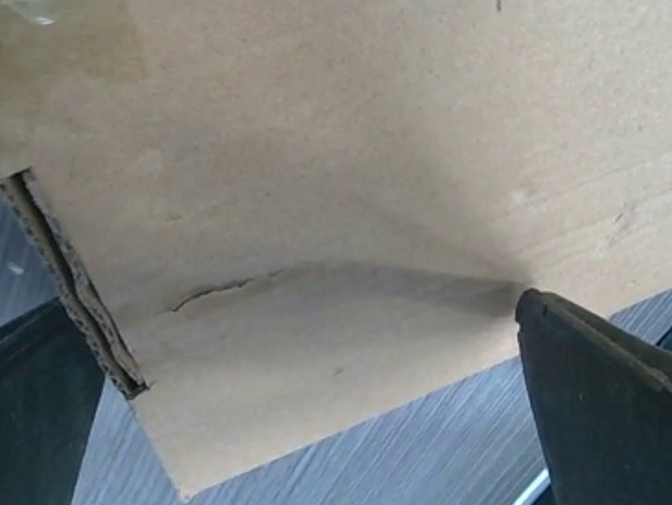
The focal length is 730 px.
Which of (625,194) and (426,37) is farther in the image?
(625,194)

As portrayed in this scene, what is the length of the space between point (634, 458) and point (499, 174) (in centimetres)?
5.0

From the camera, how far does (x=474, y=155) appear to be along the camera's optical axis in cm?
11.9

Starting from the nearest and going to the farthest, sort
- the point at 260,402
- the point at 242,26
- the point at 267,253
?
the point at 242,26 → the point at 267,253 → the point at 260,402

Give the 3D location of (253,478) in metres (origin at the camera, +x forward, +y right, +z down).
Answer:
(0.217, -0.025, 0.067)

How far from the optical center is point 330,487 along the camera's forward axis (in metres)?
0.24

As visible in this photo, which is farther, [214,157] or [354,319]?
[354,319]

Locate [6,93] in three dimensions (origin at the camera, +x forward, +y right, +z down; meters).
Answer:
(0.085, -0.040, -0.019)

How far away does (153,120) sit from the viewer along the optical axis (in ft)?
0.31

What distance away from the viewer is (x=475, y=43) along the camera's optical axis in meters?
0.10

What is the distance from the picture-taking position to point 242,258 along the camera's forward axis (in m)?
0.12

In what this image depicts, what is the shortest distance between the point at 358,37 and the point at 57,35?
0.04m

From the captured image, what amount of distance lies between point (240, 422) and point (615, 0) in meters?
0.10

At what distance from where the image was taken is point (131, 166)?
3.86 inches

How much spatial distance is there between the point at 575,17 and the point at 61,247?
83 millimetres

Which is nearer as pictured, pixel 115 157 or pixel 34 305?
pixel 115 157

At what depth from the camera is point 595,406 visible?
110 millimetres

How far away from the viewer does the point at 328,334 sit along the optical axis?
13.6 centimetres

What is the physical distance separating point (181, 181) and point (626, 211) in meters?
0.09

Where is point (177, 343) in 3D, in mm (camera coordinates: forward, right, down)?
(123, -27, 15)

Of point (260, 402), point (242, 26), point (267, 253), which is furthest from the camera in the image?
point (260, 402)

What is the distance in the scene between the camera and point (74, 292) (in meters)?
0.11

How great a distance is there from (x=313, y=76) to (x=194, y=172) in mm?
22
